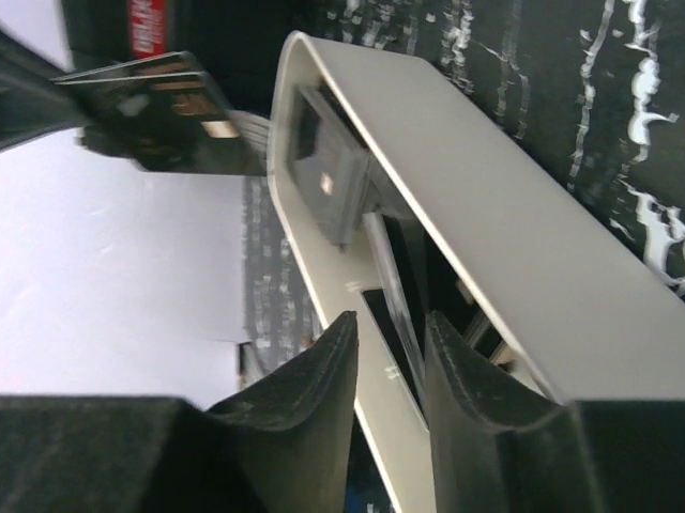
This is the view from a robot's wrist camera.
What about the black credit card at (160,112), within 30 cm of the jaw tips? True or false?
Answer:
True.
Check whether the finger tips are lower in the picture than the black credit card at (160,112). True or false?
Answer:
True.
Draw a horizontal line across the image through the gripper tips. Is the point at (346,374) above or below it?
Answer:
Below.
